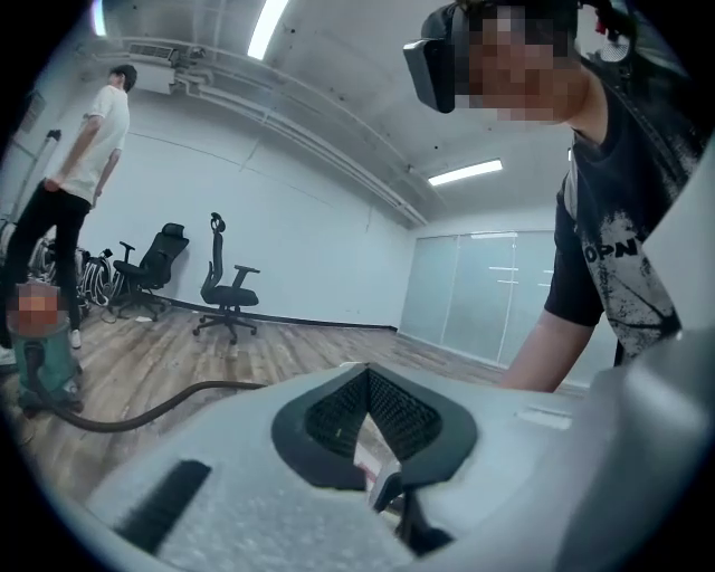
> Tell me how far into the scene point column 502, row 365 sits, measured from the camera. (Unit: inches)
84.6in
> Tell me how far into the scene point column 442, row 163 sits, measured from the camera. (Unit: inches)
112.0in
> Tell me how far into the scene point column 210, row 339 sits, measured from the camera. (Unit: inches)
47.1in
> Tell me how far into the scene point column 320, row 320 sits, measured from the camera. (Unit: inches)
113.2in
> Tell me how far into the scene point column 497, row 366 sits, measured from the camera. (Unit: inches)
86.3in
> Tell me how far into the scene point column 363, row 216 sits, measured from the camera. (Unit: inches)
128.2in
